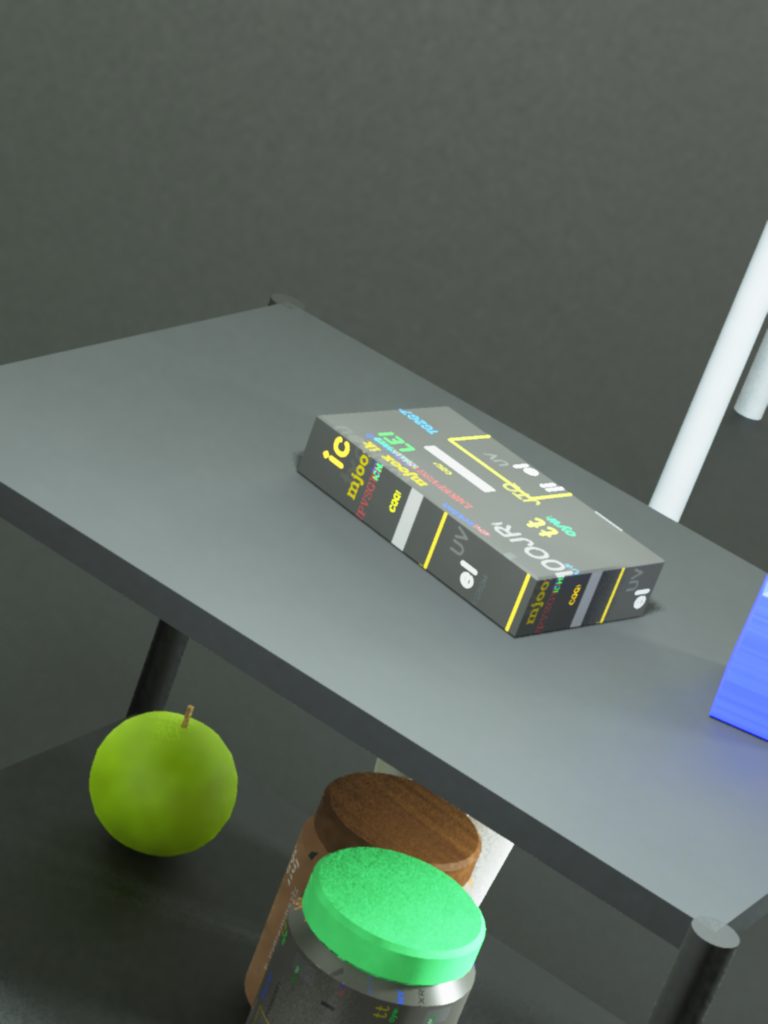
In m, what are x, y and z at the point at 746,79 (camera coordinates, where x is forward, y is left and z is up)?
(3.949, -0.515, 0.615)

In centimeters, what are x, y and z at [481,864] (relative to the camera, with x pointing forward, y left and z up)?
(113.3, -4.0, -14.4)

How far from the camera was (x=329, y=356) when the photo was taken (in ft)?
3.81

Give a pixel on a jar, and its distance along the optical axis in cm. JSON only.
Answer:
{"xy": [373, 945], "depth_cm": 94.2}

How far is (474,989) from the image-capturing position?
1.17 meters

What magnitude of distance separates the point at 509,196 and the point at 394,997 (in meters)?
2.15

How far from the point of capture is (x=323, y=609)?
0.94 metres

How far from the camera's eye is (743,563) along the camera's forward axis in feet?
3.64

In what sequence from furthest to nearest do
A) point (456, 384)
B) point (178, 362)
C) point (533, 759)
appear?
point (456, 384) > point (178, 362) > point (533, 759)

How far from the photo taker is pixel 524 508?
1.02 meters

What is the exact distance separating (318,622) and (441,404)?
23.9 centimetres

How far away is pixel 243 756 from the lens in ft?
5.71

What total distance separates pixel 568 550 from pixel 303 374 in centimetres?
18.3

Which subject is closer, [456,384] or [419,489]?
[419,489]

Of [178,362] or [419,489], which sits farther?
[178,362]

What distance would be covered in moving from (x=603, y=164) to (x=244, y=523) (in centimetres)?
235.4

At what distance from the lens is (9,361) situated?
217.2 centimetres

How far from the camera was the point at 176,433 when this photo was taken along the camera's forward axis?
1.04m
